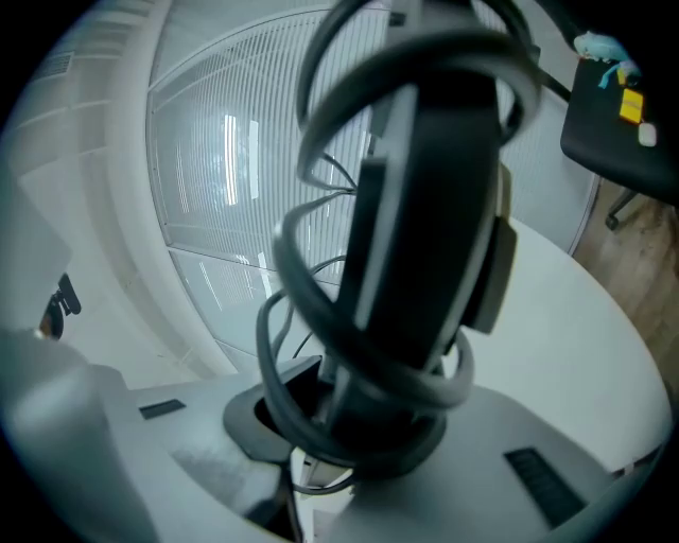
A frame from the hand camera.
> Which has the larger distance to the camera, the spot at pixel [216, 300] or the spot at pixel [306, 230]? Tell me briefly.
Farther: the spot at pixel [216, 300]
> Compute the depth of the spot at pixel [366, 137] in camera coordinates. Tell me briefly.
37.2 centimetres, roughly.
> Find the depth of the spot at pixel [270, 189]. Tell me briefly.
52.9 centimetres or so.
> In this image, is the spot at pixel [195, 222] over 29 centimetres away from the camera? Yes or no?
Yes
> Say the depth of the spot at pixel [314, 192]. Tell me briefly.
Around 50.3 centimetres.
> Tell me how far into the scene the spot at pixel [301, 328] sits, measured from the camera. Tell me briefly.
Estimated at 91.0 centimetres.
